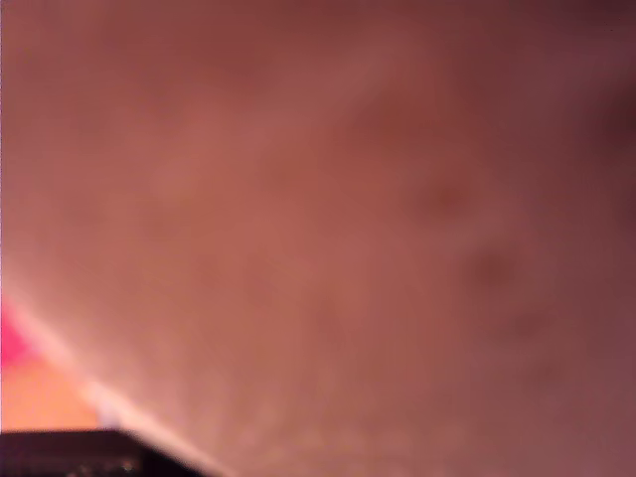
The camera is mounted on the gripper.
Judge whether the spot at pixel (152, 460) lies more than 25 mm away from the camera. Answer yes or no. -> Yes.
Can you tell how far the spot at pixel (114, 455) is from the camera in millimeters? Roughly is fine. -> 55 mm.
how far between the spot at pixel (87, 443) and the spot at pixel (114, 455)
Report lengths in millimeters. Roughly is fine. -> 5 mm.
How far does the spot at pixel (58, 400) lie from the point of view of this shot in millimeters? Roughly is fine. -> 142 mm.
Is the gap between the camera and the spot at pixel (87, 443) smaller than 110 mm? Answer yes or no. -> Yes.
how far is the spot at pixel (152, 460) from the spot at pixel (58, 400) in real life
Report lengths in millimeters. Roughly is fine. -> 108 mm.
